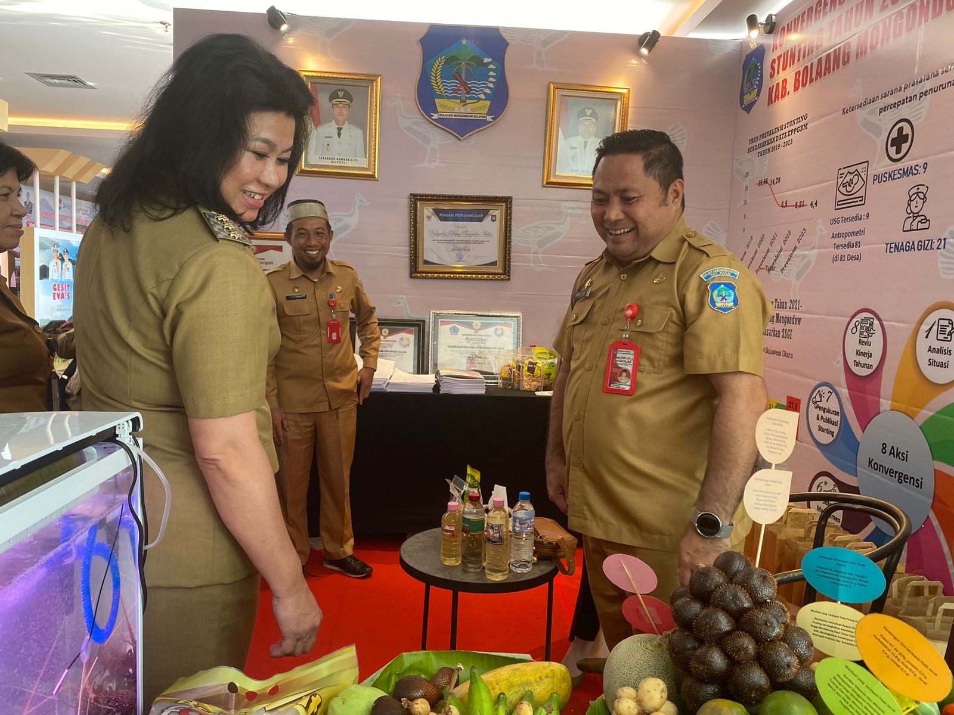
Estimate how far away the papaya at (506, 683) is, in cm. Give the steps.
Opposite edges: (454, 691), (571, 688)
Real size: about 17.7 cm
Size in pixels = sqrt((571 - 454)^2 + (691 - 688)^2) = 117 px
Focal length: about 650 px
Depth = focal length * real size / size in pixels = 650 * 17.7 / 117 = 98.3 cm
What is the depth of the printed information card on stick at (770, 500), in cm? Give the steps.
Opposite edges: (766, 468), (766, 525)
Real size: about 8.0 cm
Size in pixels = 525 - 468 = 57 px
Depth = focal length * real size / size in pixels = 650 * 8.0 / 57 = 91.2 cm
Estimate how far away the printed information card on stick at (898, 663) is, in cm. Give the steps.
Opposite edges: (859, 620), (946, 697)
Real size: about 12.6 cm
Size in pixels = sqrt((946 - 859)^2 + (697 - 620)^2) = 116 px
Depth = focal length * real size / size in pixels = 650 * 12.6 / 116 = 70.6 cm
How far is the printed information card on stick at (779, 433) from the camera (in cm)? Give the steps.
Opposite edges: (773, 408), (773, 466)
Real size: about 8.4 cm
Size in pixels = 466 - 408 = 58 px
Depth = focal length * real size / size in pixels = 650 * 8.4 / 58 = 94.1 cm
